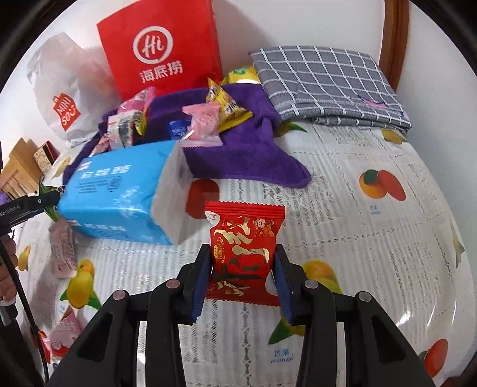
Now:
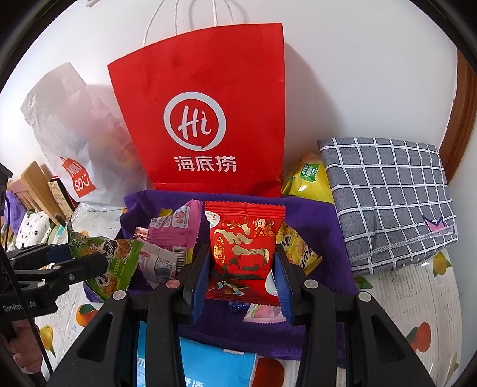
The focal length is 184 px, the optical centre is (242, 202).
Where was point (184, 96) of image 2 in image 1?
[146, 30]
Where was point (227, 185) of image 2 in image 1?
[177, 85]
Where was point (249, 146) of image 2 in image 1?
[189, 51]
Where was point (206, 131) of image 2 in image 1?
[160, 48]
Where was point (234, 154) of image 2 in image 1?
[179, 59]
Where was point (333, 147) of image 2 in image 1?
[260, 53]
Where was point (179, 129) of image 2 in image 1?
[143, 52]
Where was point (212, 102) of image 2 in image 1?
[163, 29]
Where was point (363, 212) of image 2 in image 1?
[284, 82]
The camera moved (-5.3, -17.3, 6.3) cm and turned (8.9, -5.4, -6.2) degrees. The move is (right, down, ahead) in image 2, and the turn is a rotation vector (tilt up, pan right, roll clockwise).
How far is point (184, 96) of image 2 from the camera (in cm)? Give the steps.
Same point in image 1: (146, 30)
Lens distortion: too large to triangulate
Estimated depth ≈ 18.2 cm
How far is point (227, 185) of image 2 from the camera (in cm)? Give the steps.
Same point in image 1: (177, 85)
Lens distortion: too large to triangulate
Estimated depth ≈ 27.8 cm
